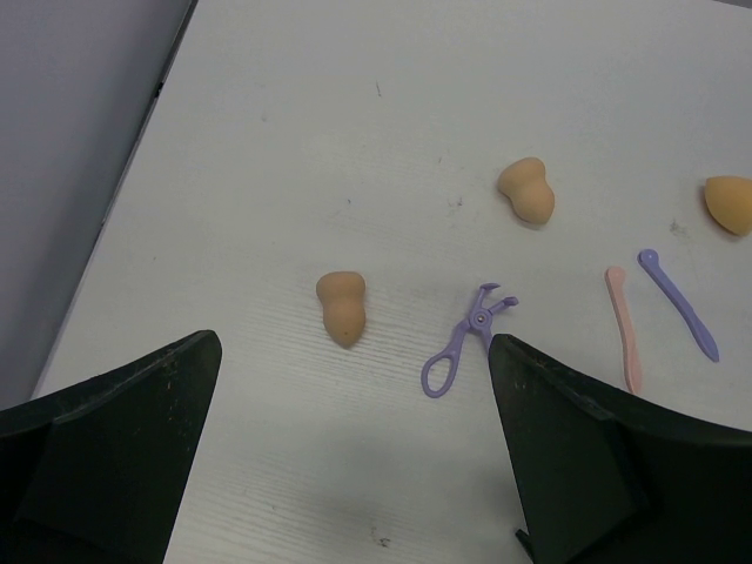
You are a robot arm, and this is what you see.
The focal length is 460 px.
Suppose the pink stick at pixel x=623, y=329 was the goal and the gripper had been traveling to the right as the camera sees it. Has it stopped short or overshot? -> stopped short
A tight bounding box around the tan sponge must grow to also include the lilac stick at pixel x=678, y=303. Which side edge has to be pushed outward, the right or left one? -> right
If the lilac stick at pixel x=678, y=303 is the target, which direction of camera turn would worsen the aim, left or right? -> left
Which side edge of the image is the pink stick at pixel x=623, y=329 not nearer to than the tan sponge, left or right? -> left
